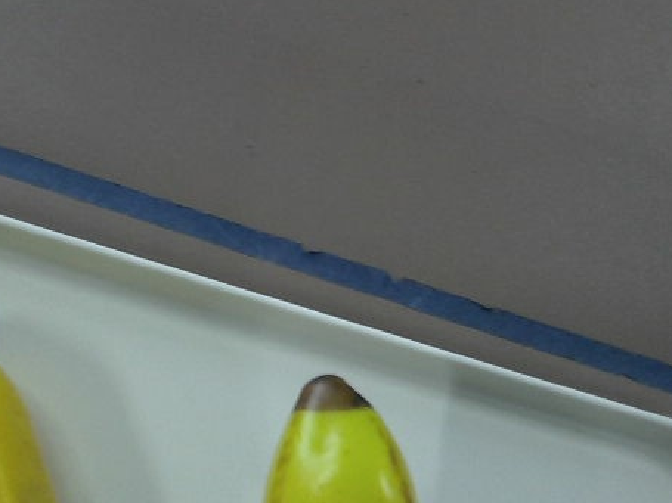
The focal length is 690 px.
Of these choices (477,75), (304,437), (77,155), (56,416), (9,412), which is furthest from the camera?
(477,75)

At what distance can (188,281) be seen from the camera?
21.9 cm

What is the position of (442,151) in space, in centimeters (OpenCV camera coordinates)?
(3.9, -3.7, 25.6)

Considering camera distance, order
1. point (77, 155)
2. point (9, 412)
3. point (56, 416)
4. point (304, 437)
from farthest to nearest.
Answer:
point (77, 155), point (56, 416), point (9, 412), point (304, 437)

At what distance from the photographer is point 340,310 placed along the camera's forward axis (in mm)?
233

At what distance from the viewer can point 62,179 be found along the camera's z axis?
0.230 metres

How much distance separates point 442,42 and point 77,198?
0.148 meters

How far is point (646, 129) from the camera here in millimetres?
273

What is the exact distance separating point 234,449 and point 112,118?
0.121 meters

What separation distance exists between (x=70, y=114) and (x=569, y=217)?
182mm

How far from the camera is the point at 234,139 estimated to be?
0.245 meters

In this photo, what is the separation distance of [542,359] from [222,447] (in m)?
0.113

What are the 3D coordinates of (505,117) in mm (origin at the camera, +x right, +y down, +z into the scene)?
(63, -50, 265)

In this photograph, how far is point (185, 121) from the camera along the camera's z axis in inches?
9.58

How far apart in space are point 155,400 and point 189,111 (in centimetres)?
10.2

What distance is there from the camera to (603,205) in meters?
0.261

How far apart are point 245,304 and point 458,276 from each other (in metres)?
0.076

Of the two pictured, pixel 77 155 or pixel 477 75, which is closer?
pixel 77 155

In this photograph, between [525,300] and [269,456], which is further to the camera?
[525,300]

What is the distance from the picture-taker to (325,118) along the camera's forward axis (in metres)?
0.252

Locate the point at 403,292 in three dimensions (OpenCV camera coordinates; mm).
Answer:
(23, 14, 239)

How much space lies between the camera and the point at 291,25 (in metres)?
0.261

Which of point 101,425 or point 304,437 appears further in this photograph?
point 101,425
